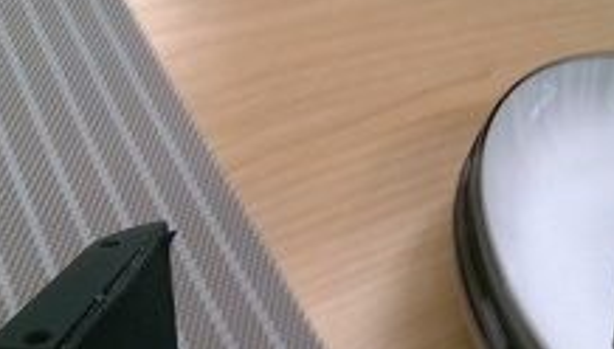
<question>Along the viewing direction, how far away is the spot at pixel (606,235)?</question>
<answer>20.3 centimetres</answer>
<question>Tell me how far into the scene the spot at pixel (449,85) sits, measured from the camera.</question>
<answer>27.6 centimetres</answer>
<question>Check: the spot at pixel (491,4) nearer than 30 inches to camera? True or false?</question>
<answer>True</answer>
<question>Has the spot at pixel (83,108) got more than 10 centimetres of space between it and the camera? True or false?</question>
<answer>True</answer>
